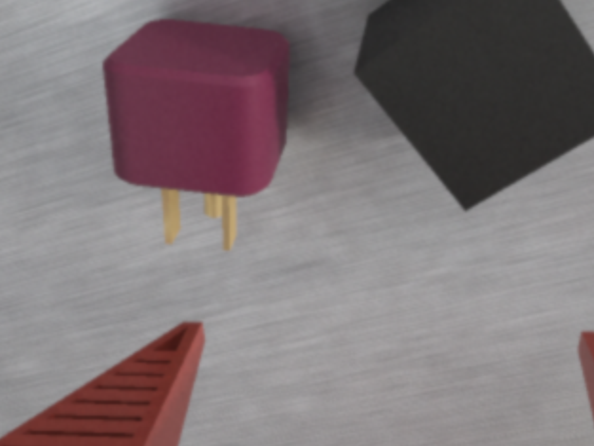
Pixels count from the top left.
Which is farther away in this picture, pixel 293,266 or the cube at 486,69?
Pixel 293,266.
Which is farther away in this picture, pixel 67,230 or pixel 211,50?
Pixel 67,230.
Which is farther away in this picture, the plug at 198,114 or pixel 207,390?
Pixel 207,390.
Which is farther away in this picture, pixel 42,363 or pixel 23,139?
Pixel 42,363.
